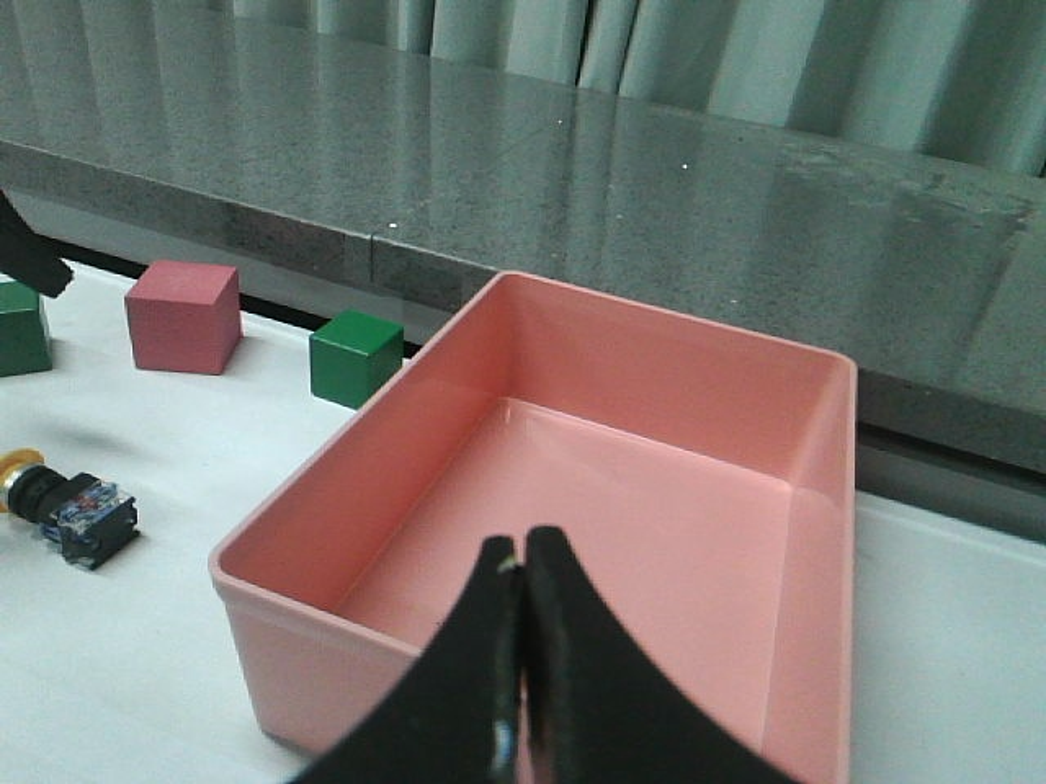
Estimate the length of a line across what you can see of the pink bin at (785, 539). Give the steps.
True size: about 25.9 cm
Edges: (264, 504), (854, 539)
Size in the image = sqrt((854 - 264)^2 + (539 - 504)^2) = 591 px
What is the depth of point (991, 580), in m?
0.496
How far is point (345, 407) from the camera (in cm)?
57.2
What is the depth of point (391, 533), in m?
0.455
